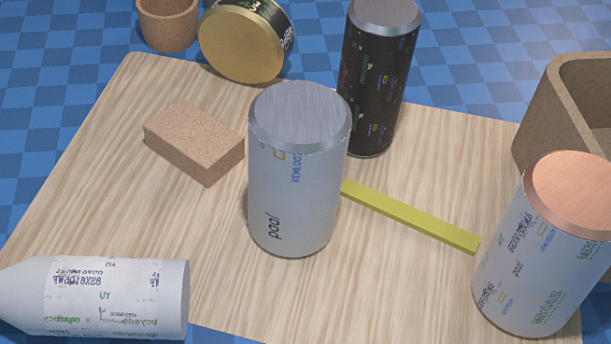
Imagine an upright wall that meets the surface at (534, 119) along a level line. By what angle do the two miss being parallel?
around 0 deg
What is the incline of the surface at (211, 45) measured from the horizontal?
around 90 deg
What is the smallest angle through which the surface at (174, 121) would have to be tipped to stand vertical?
around 90 deg
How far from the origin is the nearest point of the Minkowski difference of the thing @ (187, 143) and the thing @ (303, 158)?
around 4 cm
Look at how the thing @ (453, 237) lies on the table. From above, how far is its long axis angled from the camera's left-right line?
around 28 deg
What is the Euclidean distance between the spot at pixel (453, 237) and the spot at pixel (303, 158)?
around 16 cm
